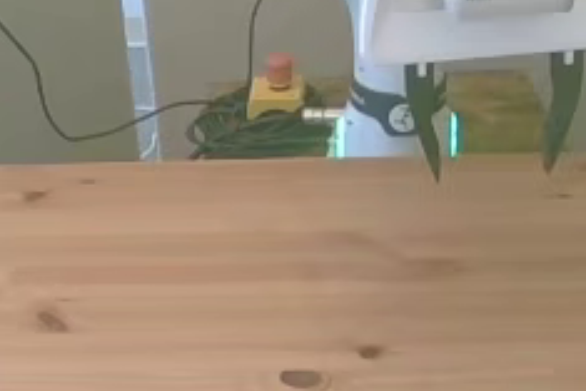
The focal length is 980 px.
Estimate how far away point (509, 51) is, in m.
0.708
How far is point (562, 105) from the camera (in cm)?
73.0
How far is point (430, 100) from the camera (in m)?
0.732
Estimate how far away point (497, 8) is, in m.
0.696
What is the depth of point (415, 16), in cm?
70.0
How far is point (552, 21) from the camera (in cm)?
69.8
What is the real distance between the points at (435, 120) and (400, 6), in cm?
9.2
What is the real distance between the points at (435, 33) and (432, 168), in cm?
10.6
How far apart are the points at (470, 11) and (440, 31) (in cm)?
2.5
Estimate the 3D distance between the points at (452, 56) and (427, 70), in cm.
2.2
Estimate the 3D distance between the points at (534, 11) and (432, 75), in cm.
8.4
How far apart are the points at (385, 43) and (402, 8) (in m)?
0.027
